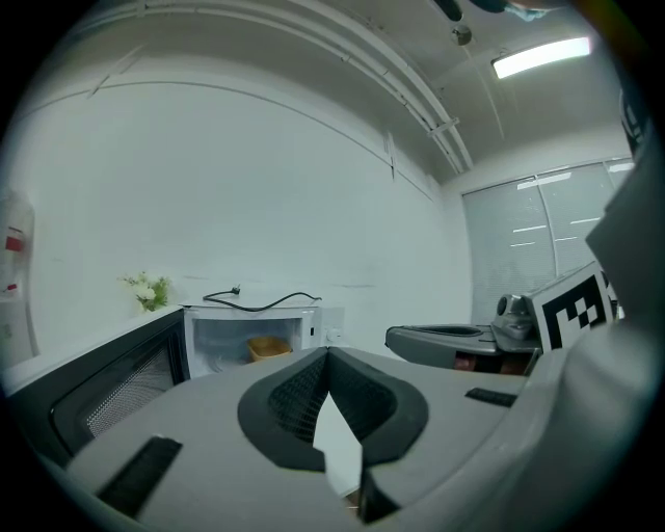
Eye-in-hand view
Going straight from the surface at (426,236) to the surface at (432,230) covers 0.25 m.
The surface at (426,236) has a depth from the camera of 1.66 m.
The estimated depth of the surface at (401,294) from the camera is 1.28 m.
